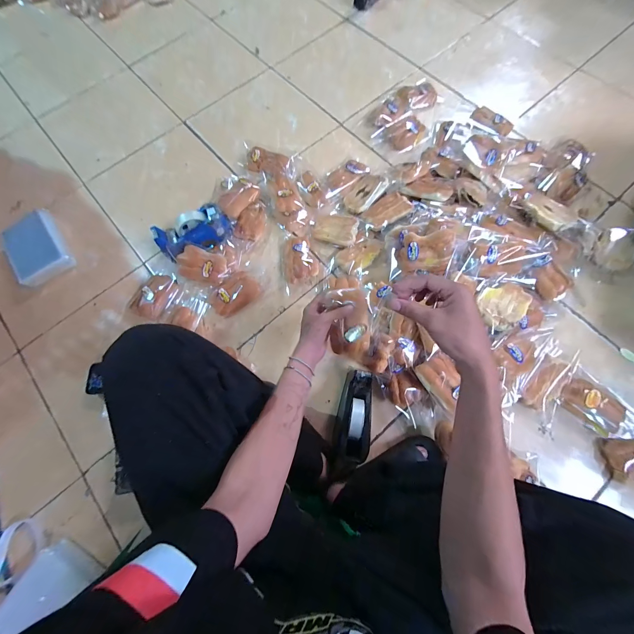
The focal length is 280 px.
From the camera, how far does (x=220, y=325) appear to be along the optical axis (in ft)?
2.566

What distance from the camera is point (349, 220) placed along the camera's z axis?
808 mm

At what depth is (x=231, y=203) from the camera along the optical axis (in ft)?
2.709

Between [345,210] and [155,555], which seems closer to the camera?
[155,555]

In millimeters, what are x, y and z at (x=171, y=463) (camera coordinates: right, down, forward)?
(-184, 185, 352)

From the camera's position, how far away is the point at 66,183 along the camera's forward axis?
3.082 ft

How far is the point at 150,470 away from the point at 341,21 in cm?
163.5

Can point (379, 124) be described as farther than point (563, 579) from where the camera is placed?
Yes

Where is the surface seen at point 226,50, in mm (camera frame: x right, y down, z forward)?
(-354, -1044, 1089)

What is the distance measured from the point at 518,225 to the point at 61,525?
1.361m

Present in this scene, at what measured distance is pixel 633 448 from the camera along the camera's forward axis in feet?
2.017

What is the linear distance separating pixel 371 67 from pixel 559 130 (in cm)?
71.9

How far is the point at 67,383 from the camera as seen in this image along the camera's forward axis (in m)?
0.758

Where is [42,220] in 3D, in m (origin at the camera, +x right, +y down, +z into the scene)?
(-0.835, -0.293, 0.845)

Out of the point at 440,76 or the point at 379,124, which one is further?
the point at 440,76

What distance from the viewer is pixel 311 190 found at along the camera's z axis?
0.862m

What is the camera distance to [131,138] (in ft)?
3.174

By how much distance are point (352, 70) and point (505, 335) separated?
44.15 inches

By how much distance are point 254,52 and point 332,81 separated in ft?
1.072

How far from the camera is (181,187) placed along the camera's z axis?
36.98 inches

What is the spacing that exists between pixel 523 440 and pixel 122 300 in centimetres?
113.4

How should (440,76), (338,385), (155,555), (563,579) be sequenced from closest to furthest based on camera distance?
(155,555) → (563,579) → (338,385) → (440,76)

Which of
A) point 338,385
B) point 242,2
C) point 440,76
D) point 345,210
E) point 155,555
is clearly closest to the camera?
point 155,555
